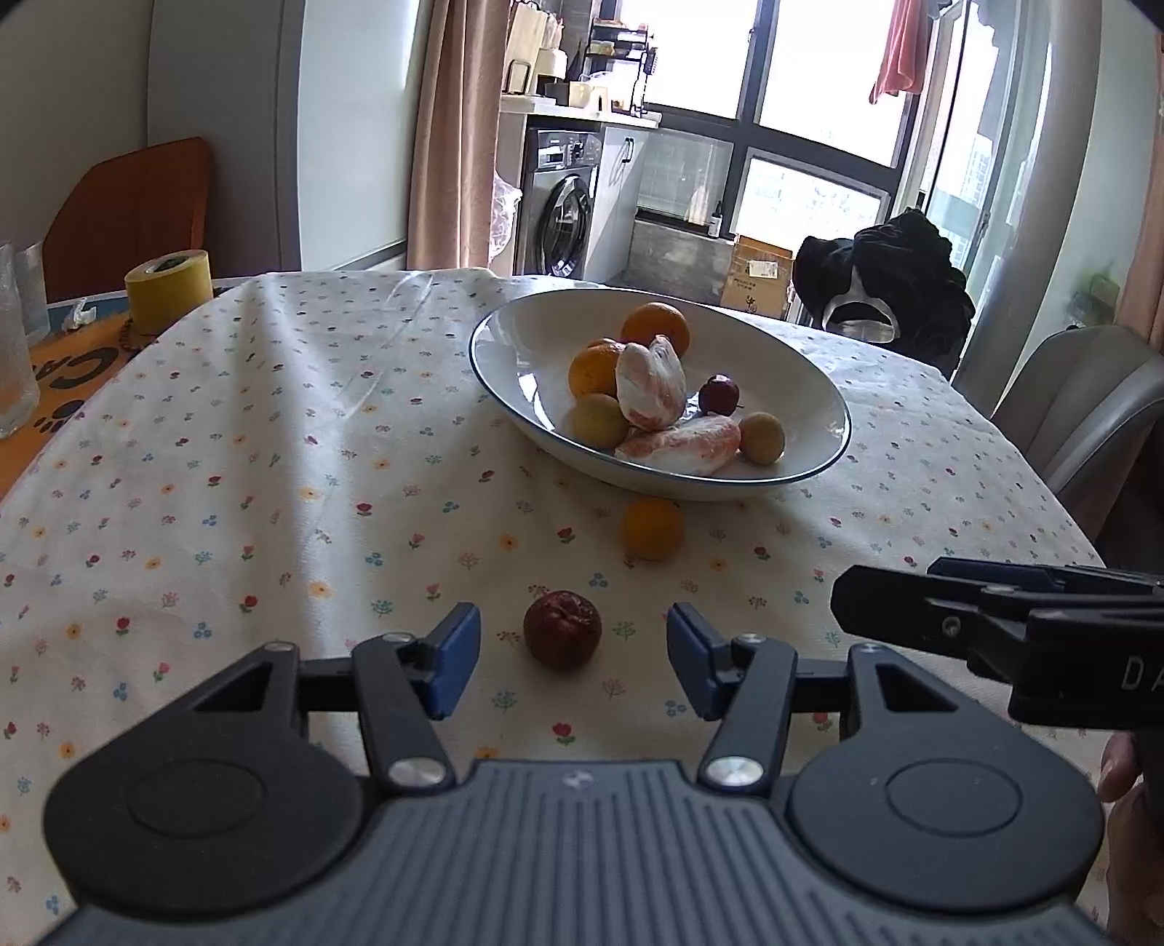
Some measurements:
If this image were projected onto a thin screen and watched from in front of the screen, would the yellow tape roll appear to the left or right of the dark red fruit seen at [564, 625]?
left

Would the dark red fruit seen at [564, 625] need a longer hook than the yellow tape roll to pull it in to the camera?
no

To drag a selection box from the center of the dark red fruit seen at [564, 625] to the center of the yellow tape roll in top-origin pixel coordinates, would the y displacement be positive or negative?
negative

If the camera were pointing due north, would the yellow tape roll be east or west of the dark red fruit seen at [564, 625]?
west

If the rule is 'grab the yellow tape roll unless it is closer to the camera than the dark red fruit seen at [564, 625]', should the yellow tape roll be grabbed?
yes

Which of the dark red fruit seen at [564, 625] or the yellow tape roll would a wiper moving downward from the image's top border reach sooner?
the yellow tape roll

